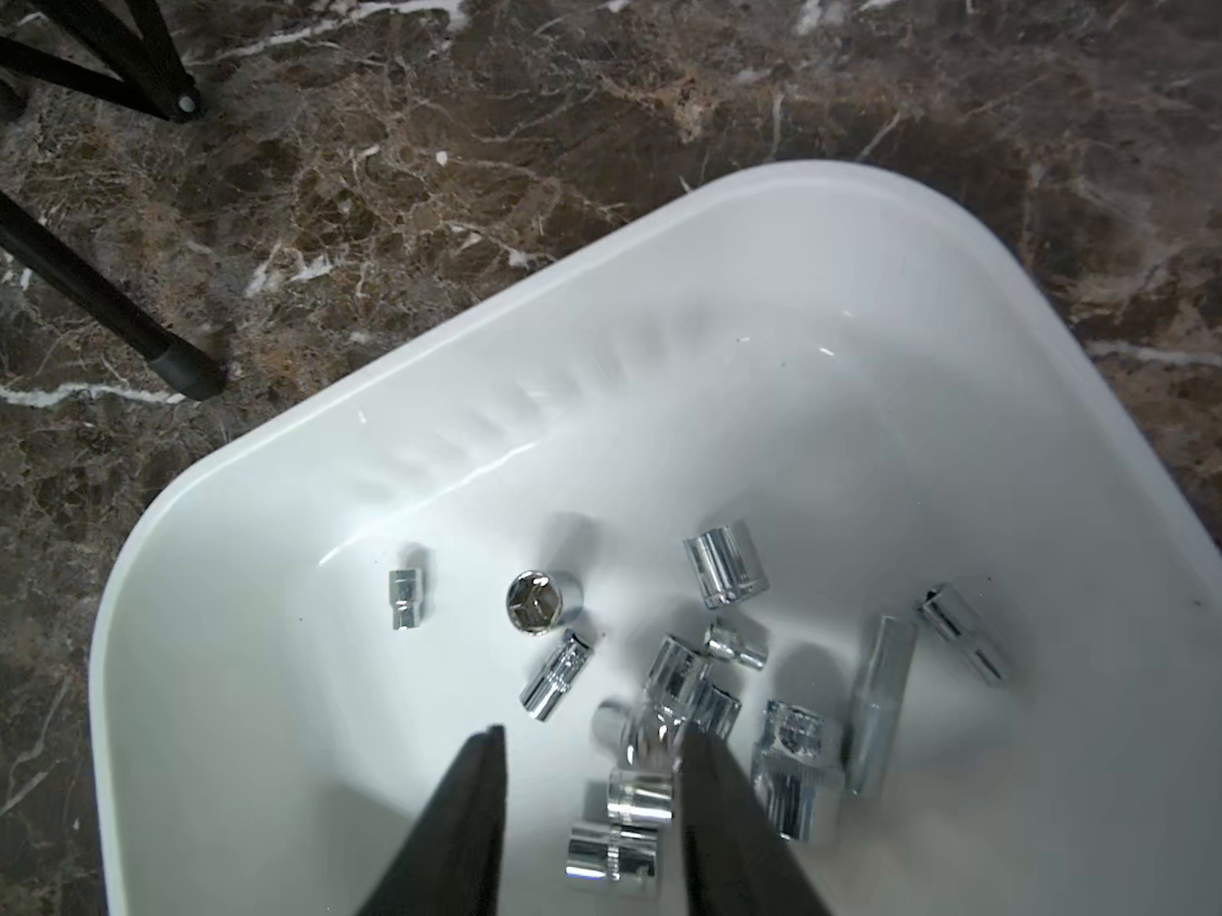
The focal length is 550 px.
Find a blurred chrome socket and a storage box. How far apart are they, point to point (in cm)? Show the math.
Blurred chrome socket: pixel (645, 735), depth ≈ 17.0 cm
Storage box: pixel (657, 377), depth ≈ 18.5 cm
Difference in the image plane ≈ 10.5 cm
Depth difference = 18.5 − 17.0 = 1.5 cm
Total distance = √(difference in the image plane² + depth difference²) = √(10.5² + 1.5²) = 10.6 cm
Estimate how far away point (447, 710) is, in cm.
18.5
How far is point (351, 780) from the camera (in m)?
0.185
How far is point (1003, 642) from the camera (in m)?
0.148
